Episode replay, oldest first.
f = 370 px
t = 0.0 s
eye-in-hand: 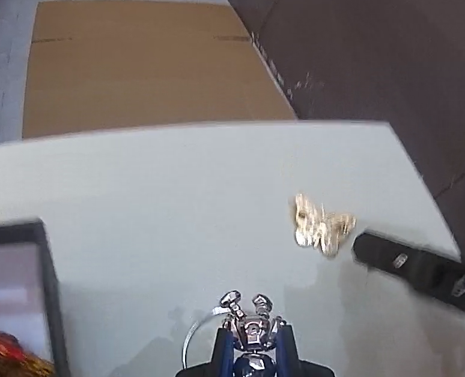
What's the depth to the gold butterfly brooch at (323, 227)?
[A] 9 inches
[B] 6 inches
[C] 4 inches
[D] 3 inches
[A]
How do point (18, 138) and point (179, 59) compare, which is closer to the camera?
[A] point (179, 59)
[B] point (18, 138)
[B]
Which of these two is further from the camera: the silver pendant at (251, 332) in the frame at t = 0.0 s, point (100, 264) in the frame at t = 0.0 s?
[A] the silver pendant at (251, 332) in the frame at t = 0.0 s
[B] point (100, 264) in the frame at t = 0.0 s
[B]
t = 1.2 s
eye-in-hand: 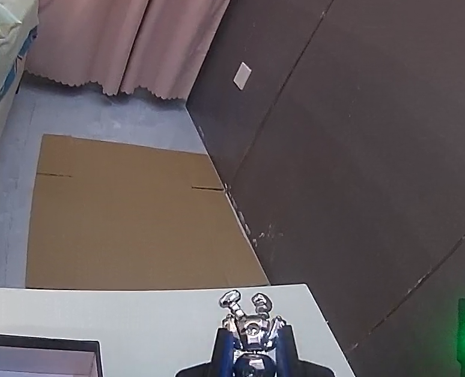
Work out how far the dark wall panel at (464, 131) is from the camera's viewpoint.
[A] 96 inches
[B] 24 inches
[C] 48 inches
[B]
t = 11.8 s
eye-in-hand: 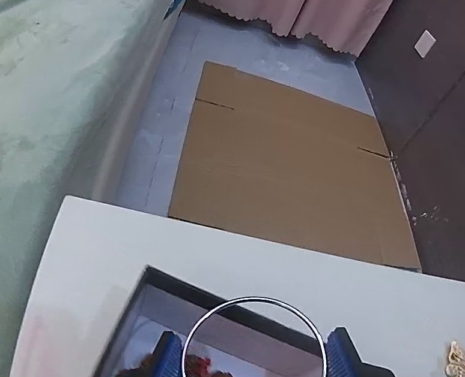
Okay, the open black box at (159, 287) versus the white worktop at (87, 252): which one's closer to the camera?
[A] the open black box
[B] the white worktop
[A]
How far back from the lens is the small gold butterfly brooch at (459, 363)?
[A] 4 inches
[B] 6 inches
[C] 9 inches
[C]
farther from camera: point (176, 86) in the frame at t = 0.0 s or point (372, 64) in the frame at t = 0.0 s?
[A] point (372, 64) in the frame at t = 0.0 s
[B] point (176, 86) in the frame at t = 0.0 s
[B]
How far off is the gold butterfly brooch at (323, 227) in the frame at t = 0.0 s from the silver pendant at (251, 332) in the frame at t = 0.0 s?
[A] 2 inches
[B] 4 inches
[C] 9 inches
[B]
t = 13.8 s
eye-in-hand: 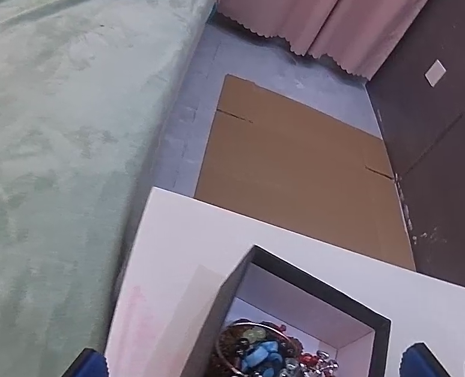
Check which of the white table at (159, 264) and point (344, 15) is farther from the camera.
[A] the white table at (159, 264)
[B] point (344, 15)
[B]
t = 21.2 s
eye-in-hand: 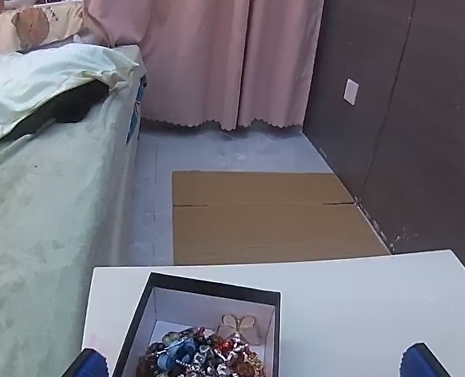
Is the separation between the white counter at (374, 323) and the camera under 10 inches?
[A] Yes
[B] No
[B]
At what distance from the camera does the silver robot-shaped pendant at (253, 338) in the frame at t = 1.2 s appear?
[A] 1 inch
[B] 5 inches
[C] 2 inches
[B]
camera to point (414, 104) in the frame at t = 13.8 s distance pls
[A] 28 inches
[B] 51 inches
[B]
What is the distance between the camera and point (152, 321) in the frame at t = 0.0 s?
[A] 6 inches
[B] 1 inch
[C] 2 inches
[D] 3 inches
[A]
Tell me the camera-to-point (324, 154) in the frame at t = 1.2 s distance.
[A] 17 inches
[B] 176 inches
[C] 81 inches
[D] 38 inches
[D]
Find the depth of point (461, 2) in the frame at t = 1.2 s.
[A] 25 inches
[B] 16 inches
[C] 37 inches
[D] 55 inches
[A]
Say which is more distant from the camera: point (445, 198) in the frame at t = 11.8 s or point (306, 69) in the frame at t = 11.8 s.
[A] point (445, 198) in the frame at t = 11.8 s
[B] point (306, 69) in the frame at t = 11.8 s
[B]
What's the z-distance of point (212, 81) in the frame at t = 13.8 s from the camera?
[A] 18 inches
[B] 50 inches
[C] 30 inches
[B]
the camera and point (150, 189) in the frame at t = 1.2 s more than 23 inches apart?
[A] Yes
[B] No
[A]
